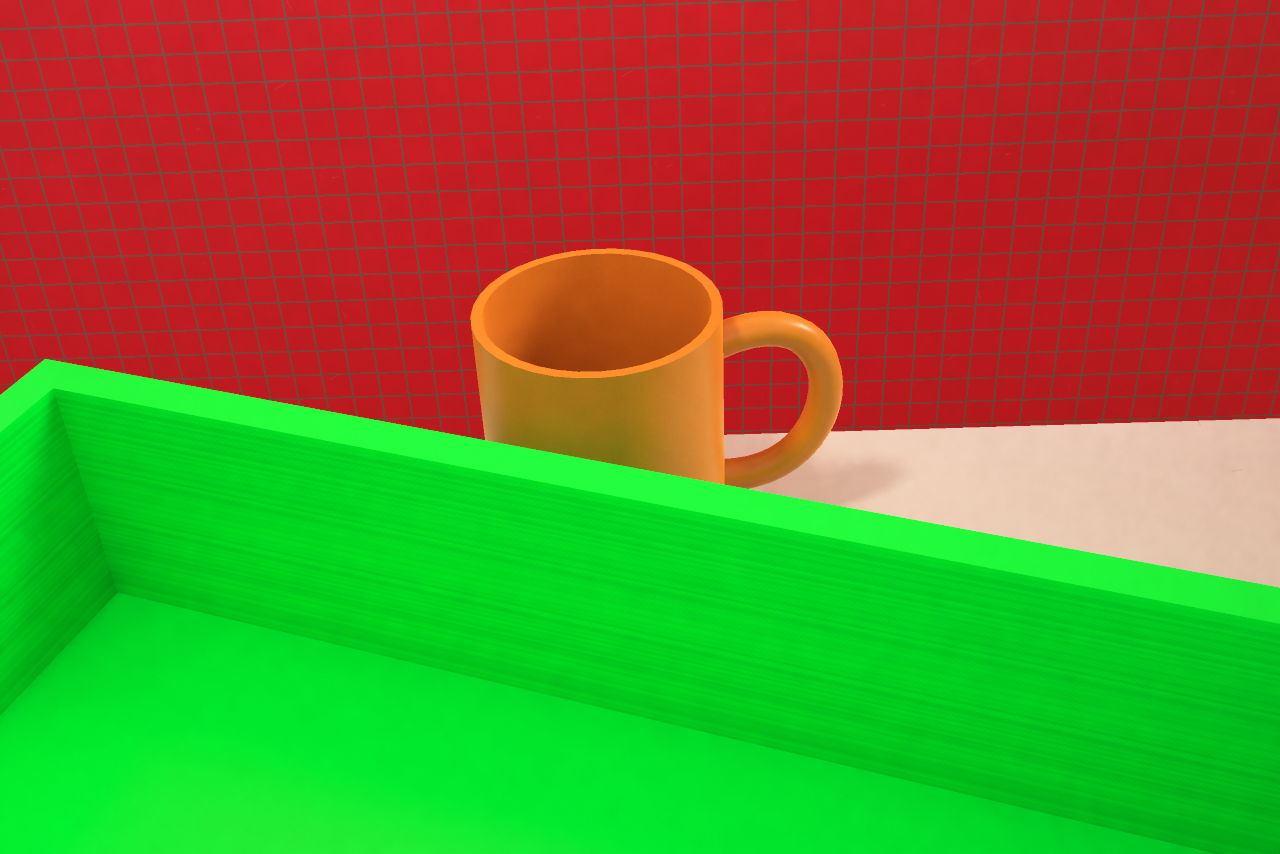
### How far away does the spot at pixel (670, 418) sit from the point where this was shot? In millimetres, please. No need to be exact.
About 396 mm.

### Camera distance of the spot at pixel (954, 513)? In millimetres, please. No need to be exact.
About 465 mm.

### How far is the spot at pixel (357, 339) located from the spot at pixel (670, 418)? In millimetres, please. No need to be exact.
About 388 mm.

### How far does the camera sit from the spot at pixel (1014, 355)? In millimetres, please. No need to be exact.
About 755 mm.

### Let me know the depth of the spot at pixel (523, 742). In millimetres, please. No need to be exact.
About 390 mm.

